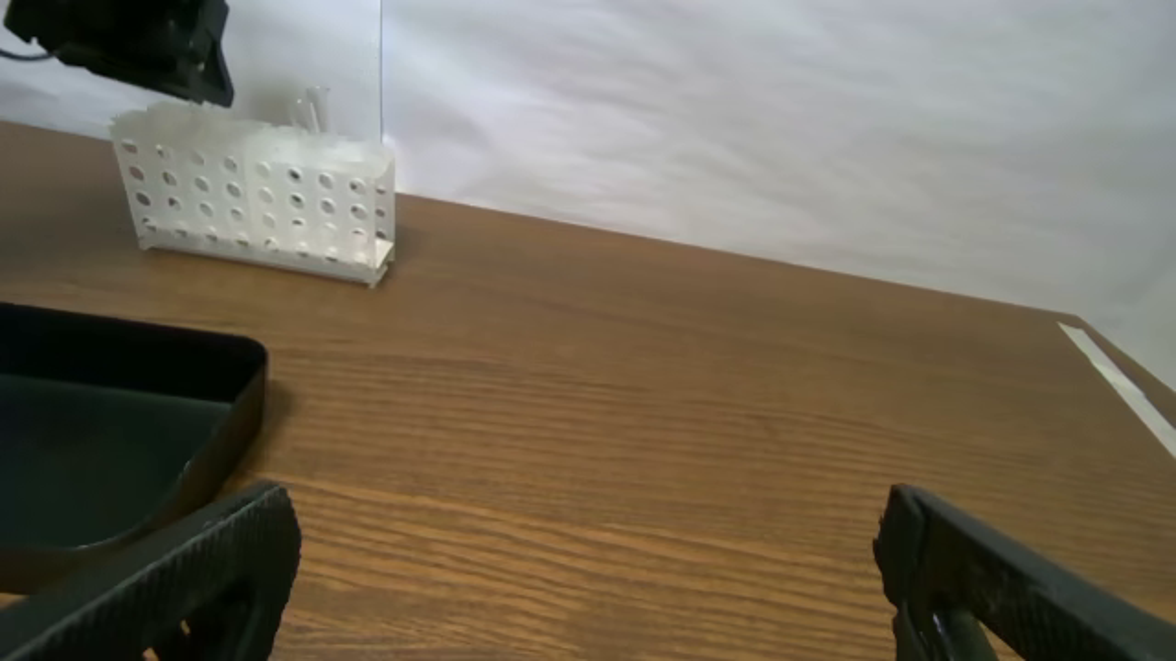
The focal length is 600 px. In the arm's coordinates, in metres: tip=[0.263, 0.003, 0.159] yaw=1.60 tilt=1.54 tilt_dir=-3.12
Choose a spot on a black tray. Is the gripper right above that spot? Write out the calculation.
Black tray: at (133, 397)
Where the gripper would land: below the image
Gap right in the image: about -0.225 m
Gap up in the image: about 0.186 m
Image right, in the arm's axes = (cos(yaw), sin(yaw)) = (cos(1.60), sin(1.60)) = (-0.029, 1.000)
Image up, in the arm's axes = (-sin(yaw), cos(yaw)) = (-1.000, -0.029)
Move = gap right * image right + gap up * image up = -0.225 * (-0.029, 1.000) + 0.186 * (-1.000, -0.029) = (-0.179, -0.230) m
Goal = tip + move = (0.263, 0.003) + (-0.179, -0.230) = (0.084, -0.227) m
Length of the move = sqrt((-0.179)^2 + (-0.230)^2) = 0.291 m
Lined up (within 0.02 m)? 0.291 >= 0.02, so no
